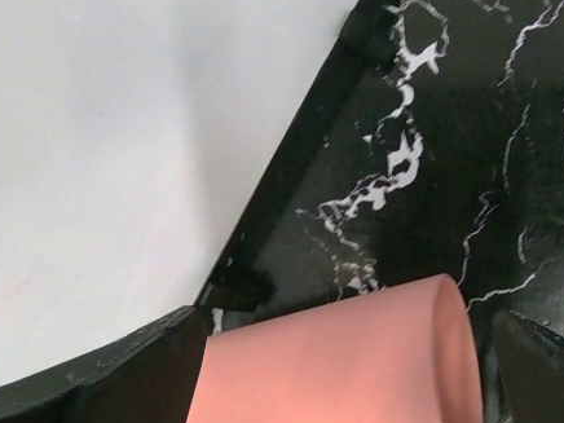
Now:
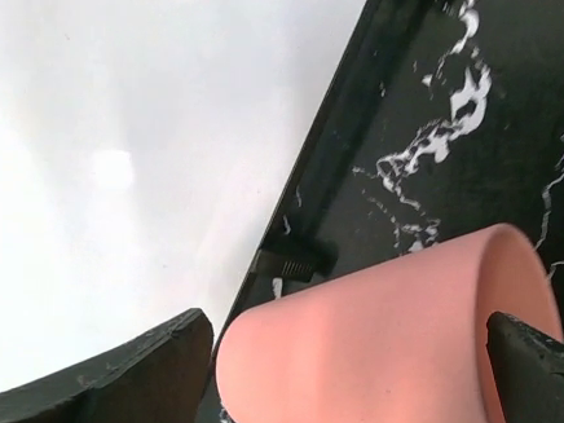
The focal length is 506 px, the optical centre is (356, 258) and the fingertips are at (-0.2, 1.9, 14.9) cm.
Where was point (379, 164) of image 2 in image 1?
[322, 208]
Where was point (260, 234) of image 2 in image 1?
[208, 269]
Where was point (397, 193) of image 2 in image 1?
[338, 234]
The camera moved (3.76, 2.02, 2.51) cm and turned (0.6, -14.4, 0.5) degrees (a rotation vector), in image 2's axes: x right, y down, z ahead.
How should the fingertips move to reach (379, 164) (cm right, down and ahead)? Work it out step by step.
Same point in image 1: (322, 208)
Lens distortion: small
Without the rotation = (322, 208) rotated by (-0.6, 14.4, -0.5) degrees = (450, 212)
Shift in x = 450 − 379 = 71 px
Pixels from centre = 450 − 356 = 94 px
Depth = (focal length × move right − pixels from centre × move ahead) ÷ shift = (506 × 3.76 − 94 × 2.51) ÷ 71 = (1902.56 − 235.94) ÷ 71 = 1666.62 ÷ 71 = 23.5 cm
Right of the camera = (x − centre x) × depth ÷ focal length = (379 − 356) × 23.5 ÷ 506 = 1.1 cm
Down from the camera = (y − centre y) × depth ÷ focal length = (164 − 258) × 23.5 ÷ 506 = -4.4 cm
Offset = (right, down, depth) − fingertips = (1.1, -4.4, 23.5) − (-0.2, 1.9, 14.9) = (1.3, -6.3, 8.6) cm
Would the fingertips close on that exact spot? no
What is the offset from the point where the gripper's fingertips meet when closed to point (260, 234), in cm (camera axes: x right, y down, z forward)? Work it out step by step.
Same point in image 1: (208, 269)
Lens distortion: small
Without the rotation = (208, 269) rotated by (-0.6, 14.4, -0.5) degrees = (339, 274)
Shift in x = 339 − 260 = 79 px
Pixels from centre = 339 − 356 = -17 px
Depth = (focal length × move right − pixels from centre × move ahead) ÷ shift = (506 × 3.76 − (-17) × 2.51) ÷ 79 = (1902.56 − (-42.67)) ÷ 79 = 1945.23 ÷ 79 = 24.6 cm
Right of the camera = (x − centre x) × depth ÷ focal length = (260 − 356) × 24.6 ÷ 506 = -4.7 cm
Down from the camera = (y − centre y) × depth ÷ focal length = (234 − 258) × 24.6 ÷ 506 = -1.2 cm
Offset = (right, down, depth) − fingertips = (-4.7, -1.2, 24.6) − (-0.2, 1.9, 14.9) = (-4.5, -3.1, 9.7) cm
Would the fingertips close on that exact spot? no
